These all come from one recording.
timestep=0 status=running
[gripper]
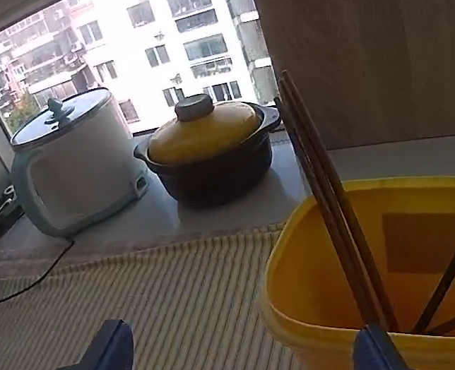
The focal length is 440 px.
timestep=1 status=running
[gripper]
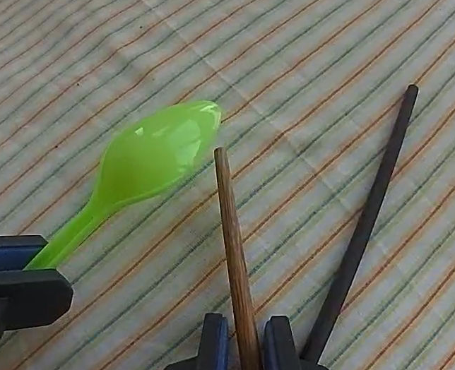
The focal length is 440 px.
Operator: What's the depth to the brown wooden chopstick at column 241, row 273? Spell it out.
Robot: Twelve centimetres.
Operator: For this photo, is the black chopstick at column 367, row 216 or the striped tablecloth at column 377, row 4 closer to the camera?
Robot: The black chopstick.
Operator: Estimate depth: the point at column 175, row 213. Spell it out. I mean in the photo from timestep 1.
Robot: Fourteen centimetres.
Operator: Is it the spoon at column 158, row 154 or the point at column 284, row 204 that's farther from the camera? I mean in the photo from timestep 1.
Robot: The point at column 284, row 204.
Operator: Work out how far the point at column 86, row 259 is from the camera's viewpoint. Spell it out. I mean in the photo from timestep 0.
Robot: Fifty-three centimetres.
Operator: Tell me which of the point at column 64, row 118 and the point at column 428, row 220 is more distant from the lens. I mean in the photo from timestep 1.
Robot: The point at column 64, row 118.
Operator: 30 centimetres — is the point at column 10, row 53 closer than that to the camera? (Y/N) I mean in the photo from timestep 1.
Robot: Y.
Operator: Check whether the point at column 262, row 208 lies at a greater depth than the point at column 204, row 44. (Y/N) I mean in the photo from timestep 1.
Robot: N.
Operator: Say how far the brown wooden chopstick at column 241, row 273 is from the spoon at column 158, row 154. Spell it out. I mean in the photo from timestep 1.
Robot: Four centimetres.
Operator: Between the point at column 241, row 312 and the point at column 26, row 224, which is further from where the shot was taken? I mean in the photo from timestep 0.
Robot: The point at column 26, row 224.
